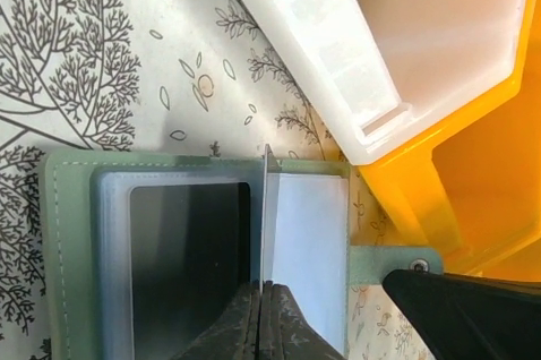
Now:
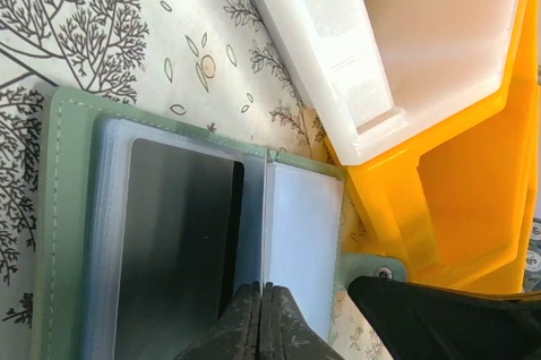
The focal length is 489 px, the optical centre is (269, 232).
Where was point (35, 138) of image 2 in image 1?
[37, 193]
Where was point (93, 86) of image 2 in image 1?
[89, 130]
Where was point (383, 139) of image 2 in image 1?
[391, 137]
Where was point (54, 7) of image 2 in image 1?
[42, 60]
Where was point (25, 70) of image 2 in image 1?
[20, 129]
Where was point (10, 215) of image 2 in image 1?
[22, 270]
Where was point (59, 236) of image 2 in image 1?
[67, 281]
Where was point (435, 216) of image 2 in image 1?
[455, 201]
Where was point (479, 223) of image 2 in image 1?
[503, 202]
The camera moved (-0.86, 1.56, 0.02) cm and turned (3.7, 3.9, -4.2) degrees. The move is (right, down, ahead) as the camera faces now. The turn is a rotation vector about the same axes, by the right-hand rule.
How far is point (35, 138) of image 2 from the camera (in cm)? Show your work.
Same point in image 1: (37, 193)
Lens distortion: small
With the camera's turn undone = (37, 193) rotated by (-3.7, -3.9, 4.2) degrees = (-2, 205)
Disparity in y = 205 - 138 = 67 px
Pixels from centre = 205 - 232 = -27 px
Depth = (focal length * move down - pixels from centre * move ahead) / disparity = (489 * 1.56 - (-27) * 0.02) / 67 = (762.84 - (-0.54)) / 67 = 763.38 / 67 = 11.4 cm
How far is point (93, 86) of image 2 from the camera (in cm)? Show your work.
Same point in image 1: (89, 130)
Lens distortion: small
With the camera's turn undone = (89, 130) rotated by (-3.7, -3.9, 4.2) degrees = (60, 146)
Disparity in y = 146 - 86 = 60 px
Pixels from centre = 146 - 232 = -86 px
Depth = (focal length * move down - pixels from centre * move ahead) / disparity = (489 * 1.56 - (-86) * 0.02) / 60 = (762.84 - (-1.72)) / 60 = 764.56 / 60 = 12.7 cm
